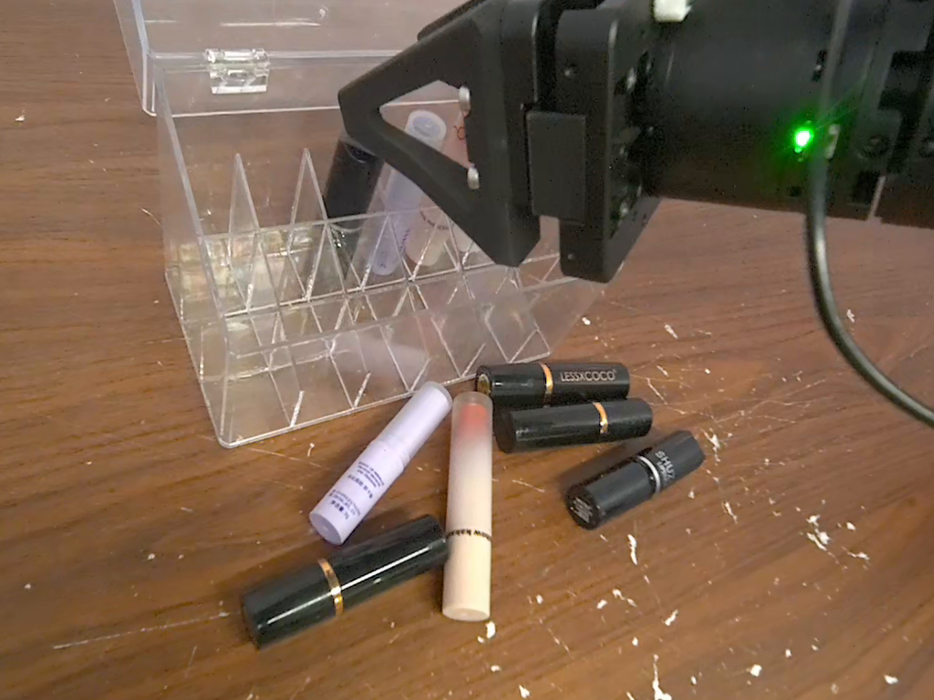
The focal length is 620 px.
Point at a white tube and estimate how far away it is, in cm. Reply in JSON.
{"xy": [343, 509], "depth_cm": 24.1}
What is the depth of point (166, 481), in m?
0.244
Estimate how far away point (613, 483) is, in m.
0.282
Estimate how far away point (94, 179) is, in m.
0.305
